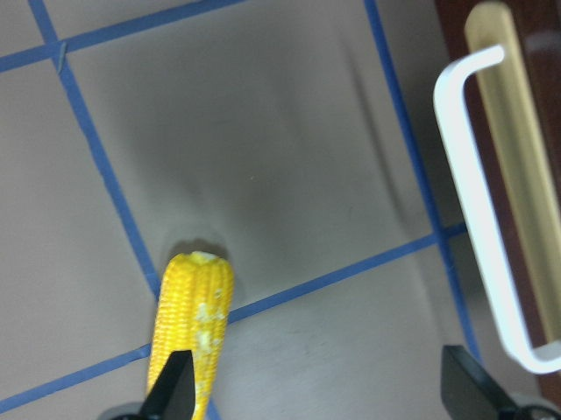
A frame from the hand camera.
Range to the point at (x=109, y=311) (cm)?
The camera is 32.2 centimetres from the point at (x=109, y=311).
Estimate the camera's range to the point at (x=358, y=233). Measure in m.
That's 0.348 metres.
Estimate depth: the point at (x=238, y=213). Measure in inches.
Around 12.9 inches.
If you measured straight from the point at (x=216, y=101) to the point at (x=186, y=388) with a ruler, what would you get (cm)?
About 23.2 centimetres, straight-line.
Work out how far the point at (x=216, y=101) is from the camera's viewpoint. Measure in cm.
The depth is 31.5 centimetres.
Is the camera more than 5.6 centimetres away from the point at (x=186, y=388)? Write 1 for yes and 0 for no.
1
